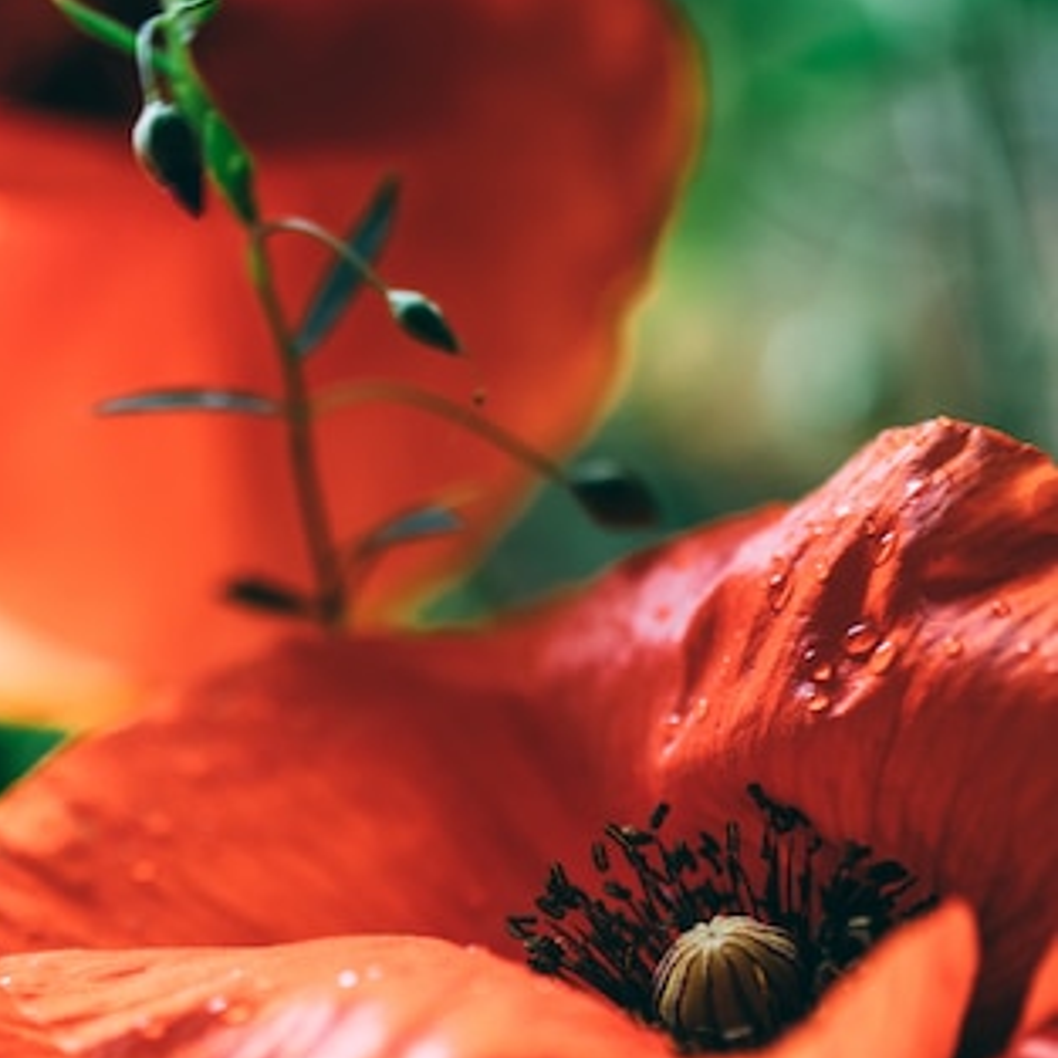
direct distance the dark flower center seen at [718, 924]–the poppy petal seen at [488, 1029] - 44 mm
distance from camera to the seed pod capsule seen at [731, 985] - 212 mm
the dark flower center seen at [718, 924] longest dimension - 23 mm
